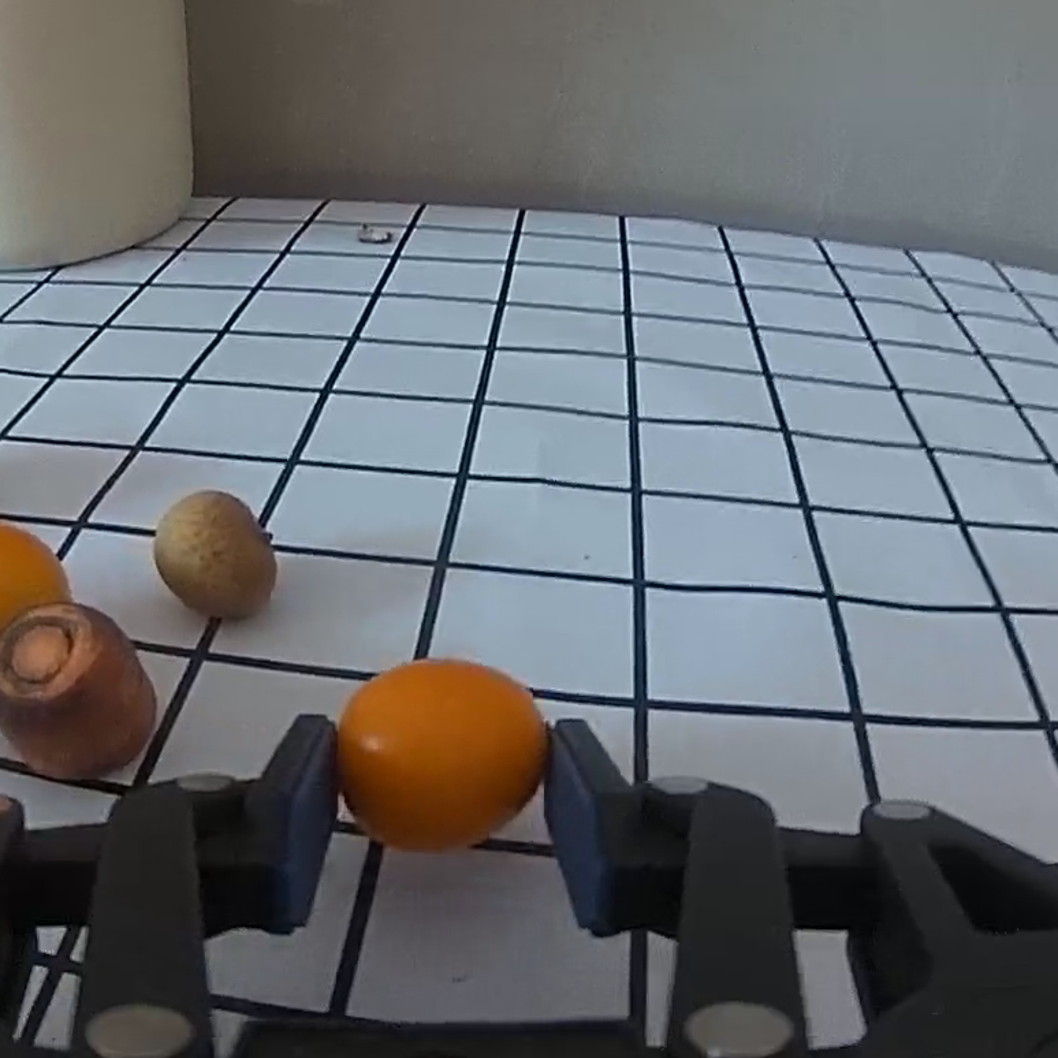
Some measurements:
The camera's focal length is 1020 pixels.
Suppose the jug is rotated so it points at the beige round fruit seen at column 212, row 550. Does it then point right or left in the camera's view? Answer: Right
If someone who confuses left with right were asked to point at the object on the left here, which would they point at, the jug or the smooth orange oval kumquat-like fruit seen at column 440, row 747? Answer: The smooth orange oval kumquat-like fruit
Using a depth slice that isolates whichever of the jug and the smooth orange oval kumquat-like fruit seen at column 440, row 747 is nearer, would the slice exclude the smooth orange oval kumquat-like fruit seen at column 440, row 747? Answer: No
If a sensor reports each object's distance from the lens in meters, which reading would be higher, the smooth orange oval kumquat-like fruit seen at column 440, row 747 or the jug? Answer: The jug
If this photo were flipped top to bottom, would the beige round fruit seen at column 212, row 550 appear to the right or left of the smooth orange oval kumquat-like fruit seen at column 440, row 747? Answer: Left
